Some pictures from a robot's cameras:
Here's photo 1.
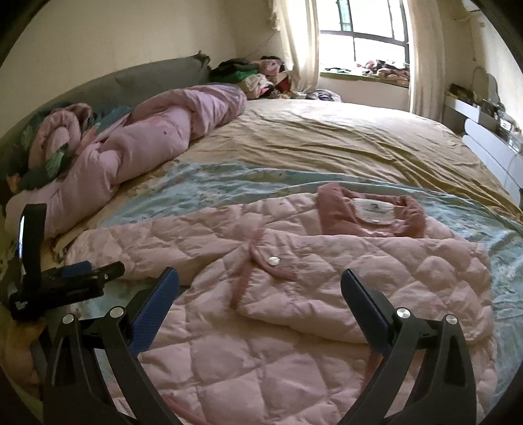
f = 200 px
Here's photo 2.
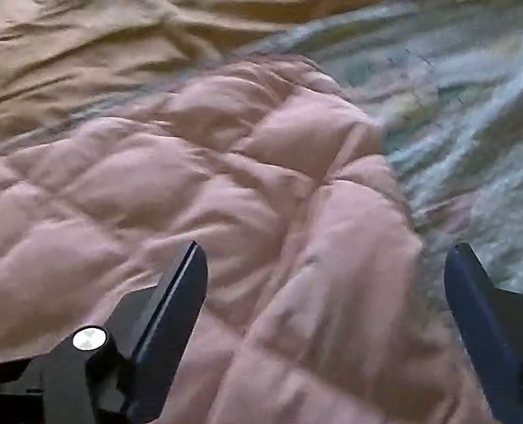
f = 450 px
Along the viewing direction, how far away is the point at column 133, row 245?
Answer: 0.183 meters
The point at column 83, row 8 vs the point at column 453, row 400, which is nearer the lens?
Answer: The point at column 453, row 400
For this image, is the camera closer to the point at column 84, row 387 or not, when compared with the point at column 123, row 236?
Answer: Yes
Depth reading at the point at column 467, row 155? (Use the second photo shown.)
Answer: 0.244 meters
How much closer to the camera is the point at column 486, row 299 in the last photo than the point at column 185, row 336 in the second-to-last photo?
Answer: 0.127 meters
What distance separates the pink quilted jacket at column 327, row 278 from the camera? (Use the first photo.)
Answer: 0.247 meters
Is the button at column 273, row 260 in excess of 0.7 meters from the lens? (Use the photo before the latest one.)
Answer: No
